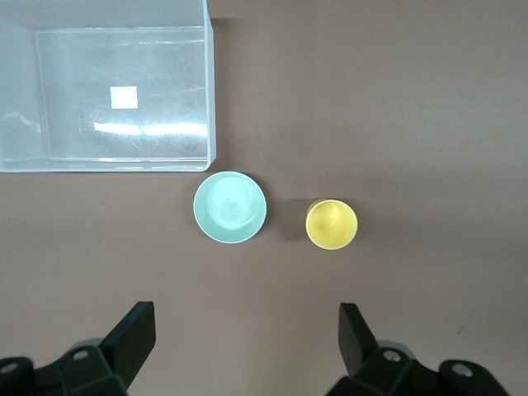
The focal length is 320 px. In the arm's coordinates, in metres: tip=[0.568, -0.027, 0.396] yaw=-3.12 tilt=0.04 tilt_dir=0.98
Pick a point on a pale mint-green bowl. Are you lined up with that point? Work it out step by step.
Pale mint-green bowl: at (229, 201)
Where the gripper would land: (266, 212)
Error right in the image ~ -0.065 m
Error up in the image ~ 0.013 m
Image right, in the arm's axes = (cos(yaw), sin(yaw)) = (cos(-3.12), sin(-3.12)) = (-1.000, -0.022)
Image up, in the arm's axes = (-sin(yaw), cos(yaw)) = (0.022, -1.000)
Move = error right * image right + error up * image up = -0.065 * (-1.000, -0.022) + 0.013 * (0.022, -1.000) = (0.065, -0.012) m
Target = tip + move = (0.568, -0.027) + (0.065, -0.012) = (0.633, -0.039) m
Length of the move = sqrt(0.065**2 + (-0.012)**2) = 0.066 m
Lined up (within 0.02 m)? 0.066 >= 0.02, so no
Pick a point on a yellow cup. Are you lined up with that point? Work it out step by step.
Yellow cup: at (331, 219)
Where the gripper would land: (266, 212)
Error right in the image ~ 0.111 m
Error up in the image ~ -0.018 m
Image right, in the arm's axes = (cos(yaw), sin(yaw)) = (cos(-3.12), sin(-3.12)) = (-1.000, -0.022)
Image up, in the arm's axes = (-sin(yaw), cos(yaw)) = (0.022, -1.000)
Move = error right * image right + error up * image up = 0.111 * (-1.000, -0.022) + (-0.018) * (0.022, -1.000) = (-0.111, 0.016) m
Target = tip + move = (0.568, -0.027) + (-0.111, 0.016) = (0.457, -0.011) m
Length of the move = sqrt((-0.111)**2 + 0.016**2) = 0.112 m
Lined up (within 0.02 m)? 0.112 >= 0.02, so no
